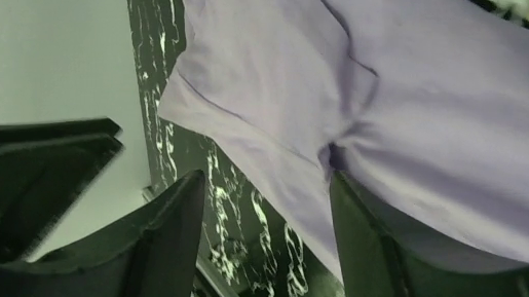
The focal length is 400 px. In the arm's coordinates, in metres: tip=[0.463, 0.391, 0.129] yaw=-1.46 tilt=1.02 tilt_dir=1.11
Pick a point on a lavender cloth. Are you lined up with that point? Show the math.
Lavender cloth: at (459, 113)
Going straight down, the gripper lands at: (438, 113)
Offset right in the picture ≈ 0.011 m
Offset up in the picture ≈ 0.003 m
Picture right, in the arm's axes = (cos(yaw), sin(yaw)) = (cos(-1.46), sin(-1.46)) = (0.111, -0.994)
Picture up, in the arm's axes = (-sin(yaw), cos(yaw)) = (0.994, 0.111)
Move = offset right × picture right + offset up × picture up = 0.011 × (0.111, -0.994) + 0.003 × (0.994, 0.111) = (0.004, -0.011) m
New position = tip + move = (0.463, 0.391) + (0.004, -0.011) = (0.467, 0.380) m
Length of the move = √(0.004² + (-0.011)²) = 0.012 m
Lined up (within 0.02 m)? 0.012 < 0.02, so yes
